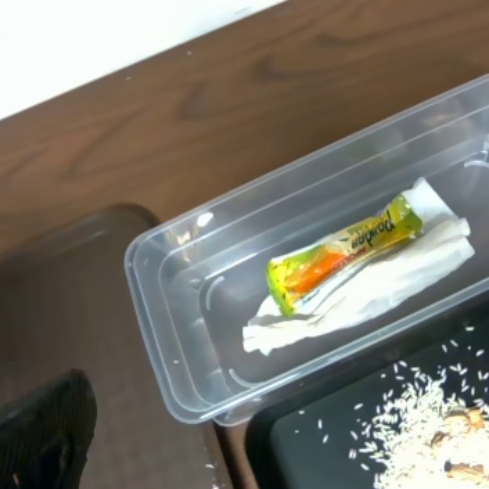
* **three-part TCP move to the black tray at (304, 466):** Left 0.2 inches, then down 8.7 inches, then forward 6.6 inches
